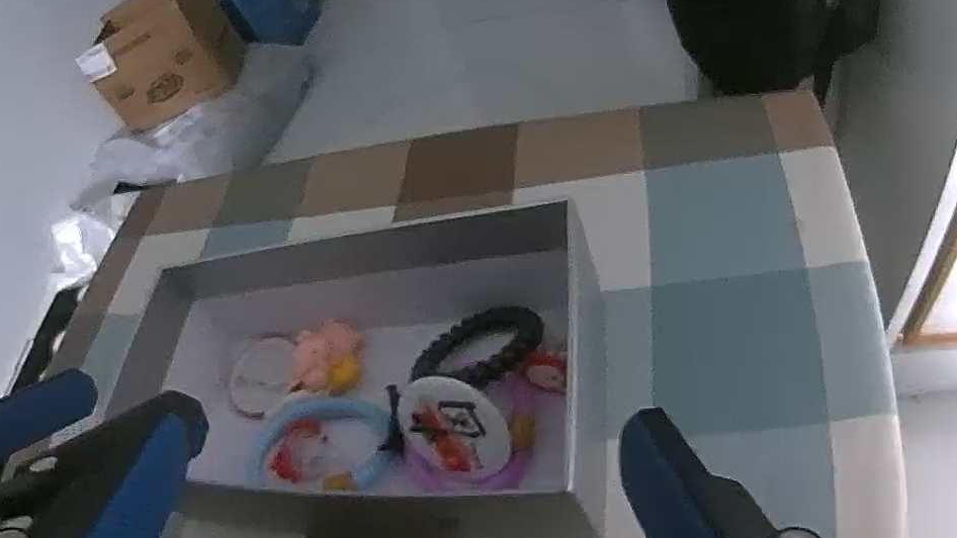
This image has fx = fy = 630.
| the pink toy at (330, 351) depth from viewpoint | 0.249 m |
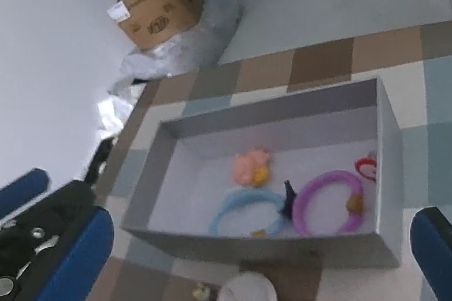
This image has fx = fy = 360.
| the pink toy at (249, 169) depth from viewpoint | 0.263 m |
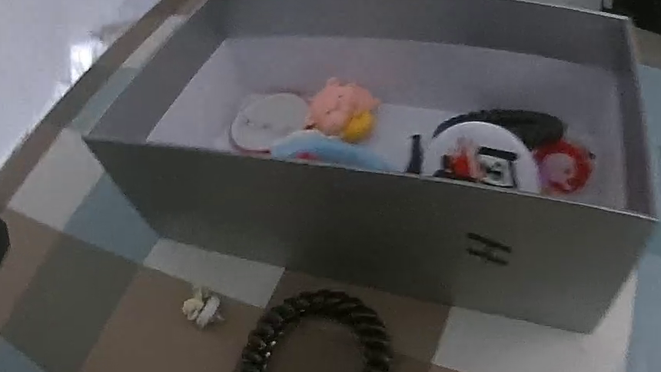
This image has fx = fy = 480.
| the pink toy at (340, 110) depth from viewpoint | 0.192 m |
